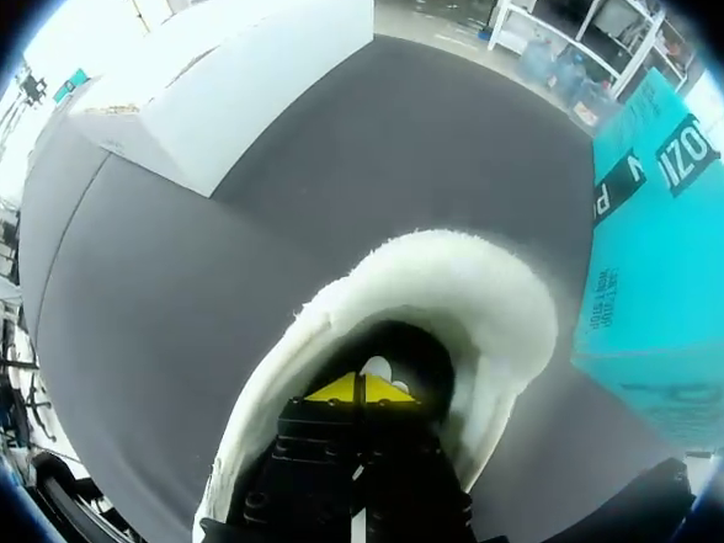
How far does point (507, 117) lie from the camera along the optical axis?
19.8 cm

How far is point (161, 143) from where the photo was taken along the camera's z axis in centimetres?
10.9

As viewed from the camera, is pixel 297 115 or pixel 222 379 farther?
pixel 297 115

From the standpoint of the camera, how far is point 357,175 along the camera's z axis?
0.575 ft

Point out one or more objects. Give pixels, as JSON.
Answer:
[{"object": "shoe", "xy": [495, 296]}]

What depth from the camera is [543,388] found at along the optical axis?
13.3 centimetres

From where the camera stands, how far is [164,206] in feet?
0.573

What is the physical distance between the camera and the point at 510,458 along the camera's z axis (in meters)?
0.120

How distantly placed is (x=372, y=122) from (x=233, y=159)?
0.386 ft

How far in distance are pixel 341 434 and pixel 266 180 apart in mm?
171

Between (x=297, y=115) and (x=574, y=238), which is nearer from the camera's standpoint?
(x=574, y=238)

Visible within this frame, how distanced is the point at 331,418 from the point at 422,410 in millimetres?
32

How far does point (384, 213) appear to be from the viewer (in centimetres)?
16.7

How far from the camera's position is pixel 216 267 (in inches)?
6.23

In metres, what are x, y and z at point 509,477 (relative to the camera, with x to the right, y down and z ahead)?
(0.102, 0.142, 0.116)

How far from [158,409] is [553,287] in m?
0.308

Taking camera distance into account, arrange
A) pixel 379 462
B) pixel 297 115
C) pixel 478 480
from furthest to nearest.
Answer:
pixel 297 115, pixel 478 480, pixel 379 462

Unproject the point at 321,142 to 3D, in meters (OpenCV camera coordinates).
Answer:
(-0.031, -0.102, 0.185)
